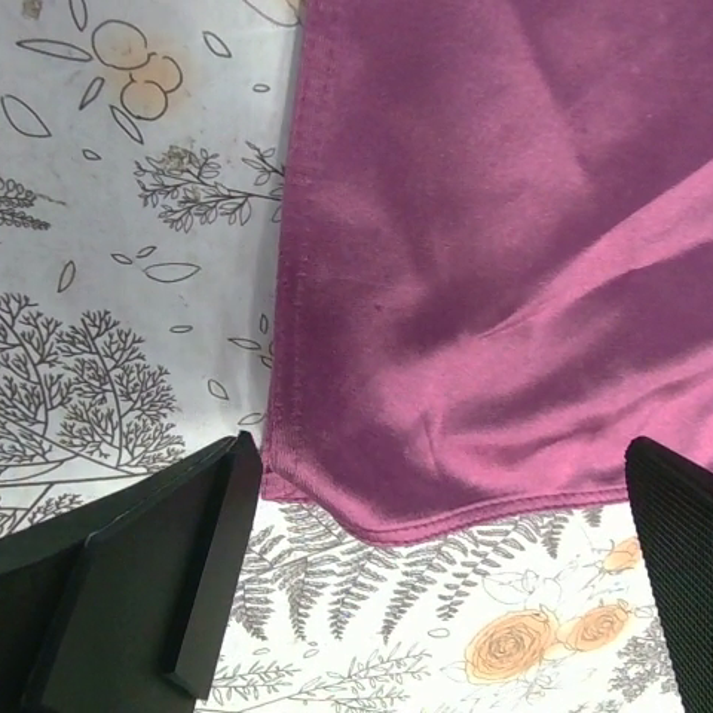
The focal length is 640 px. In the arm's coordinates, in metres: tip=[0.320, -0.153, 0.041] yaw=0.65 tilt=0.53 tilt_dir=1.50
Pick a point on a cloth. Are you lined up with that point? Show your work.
Cloth: at (678, 222)
Where the gripper would land: (397, 382)
Offset right in the image ~ 0.083 m
Offset up in the image ~ 0.037 m
Image right, in the arm's axes = (cos(yaw), sin(yaw)) = (cos(0.65), sin(0.65)) = (0.796, 0.605)
Image up, in the arm's axes = (-sin(yaw), cos(yaw)) = (-0.605, 0.796)
Move = offset right * image right + offset up * image up = 0.083 * (0.796, 0.605) + 0.037 * (-0.605, 0.796) = (0.044, 0.080) m
Target = tip + move = (0.320, -0.153) + (0.044, 0.080) = (0.364, -0.073) m
Length of the move = sqrt(0.044**2 + 0.080**2) = 0.091 m
Lined up (within 0.02 m)? 0.091 >= 0.02, so no
